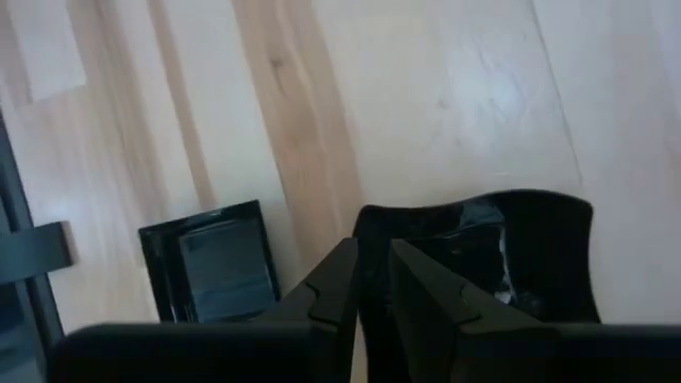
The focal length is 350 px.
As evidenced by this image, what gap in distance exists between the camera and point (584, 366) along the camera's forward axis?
0.04 meters

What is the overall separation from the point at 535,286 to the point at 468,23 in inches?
4.54

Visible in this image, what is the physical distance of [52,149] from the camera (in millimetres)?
189

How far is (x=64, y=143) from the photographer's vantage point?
0.616 feet

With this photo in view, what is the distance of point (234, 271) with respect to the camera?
16.5cm

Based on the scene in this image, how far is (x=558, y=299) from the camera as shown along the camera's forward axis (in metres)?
0.13

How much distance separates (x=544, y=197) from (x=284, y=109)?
0.12 m

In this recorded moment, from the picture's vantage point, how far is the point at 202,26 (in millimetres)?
173

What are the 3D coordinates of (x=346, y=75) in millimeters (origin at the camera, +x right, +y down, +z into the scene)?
(2, -56, 163)

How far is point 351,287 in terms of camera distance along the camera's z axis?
3.00 inches

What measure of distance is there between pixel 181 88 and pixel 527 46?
16.6 cm

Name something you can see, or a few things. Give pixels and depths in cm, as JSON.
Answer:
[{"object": "wavy plate", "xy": [511, 255], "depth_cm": 13.0}, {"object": "square plate", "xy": [208, 261], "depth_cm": 16.6}]

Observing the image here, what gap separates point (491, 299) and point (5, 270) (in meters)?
0.24

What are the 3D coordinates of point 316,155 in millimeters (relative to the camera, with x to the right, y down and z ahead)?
(-12, -18, 166)

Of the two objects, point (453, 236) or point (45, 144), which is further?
point (45, 144)

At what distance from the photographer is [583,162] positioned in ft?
0.48

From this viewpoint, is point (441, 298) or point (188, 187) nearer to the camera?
point (441, 298)
